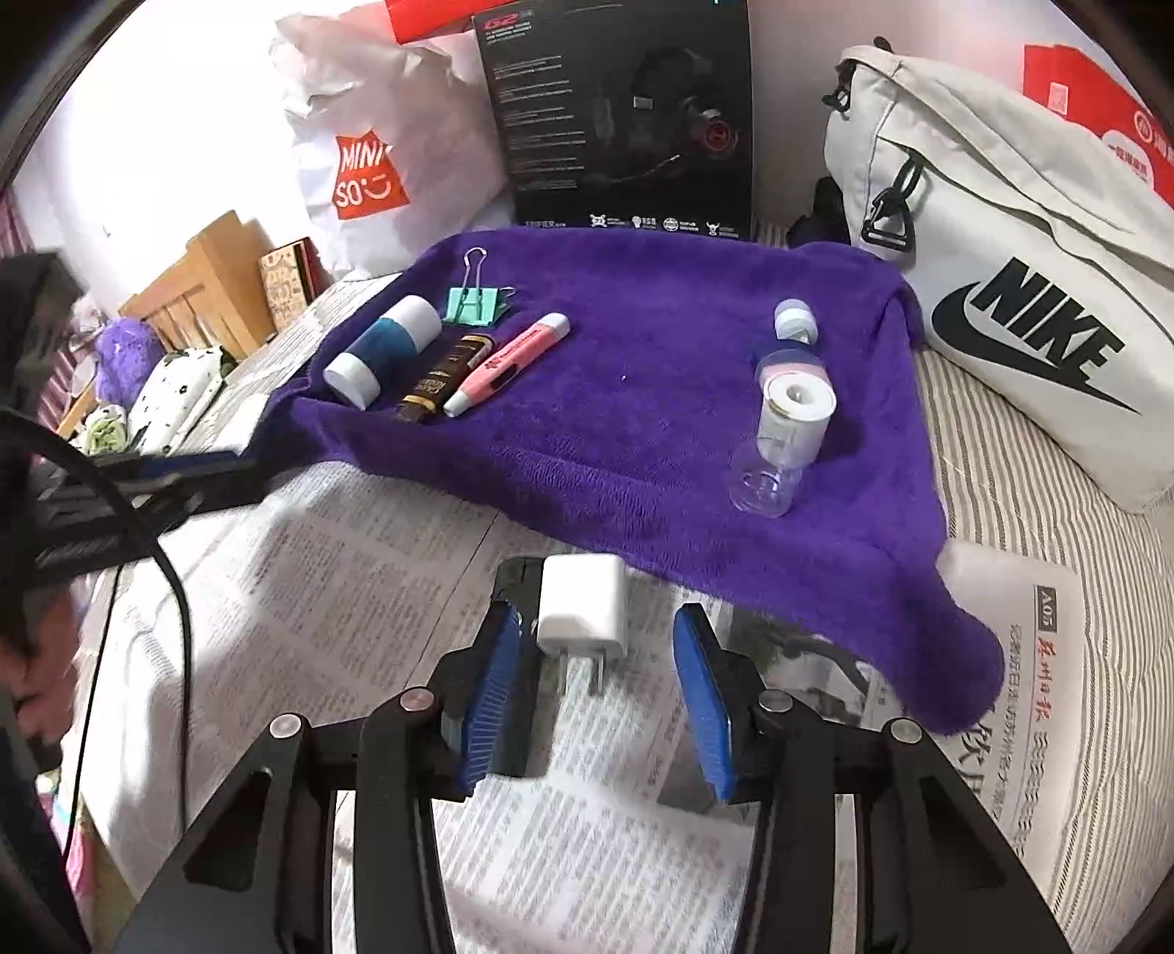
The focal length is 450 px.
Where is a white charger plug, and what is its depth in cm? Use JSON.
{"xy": [585, 588], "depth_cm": 13.9}
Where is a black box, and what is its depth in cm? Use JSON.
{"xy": [654, 120], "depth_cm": 24.5}
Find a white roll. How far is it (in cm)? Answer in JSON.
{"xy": [797, 398], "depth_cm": 16.3}
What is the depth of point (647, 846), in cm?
10.8
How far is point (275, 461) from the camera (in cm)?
22.3
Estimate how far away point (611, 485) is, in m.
0.14
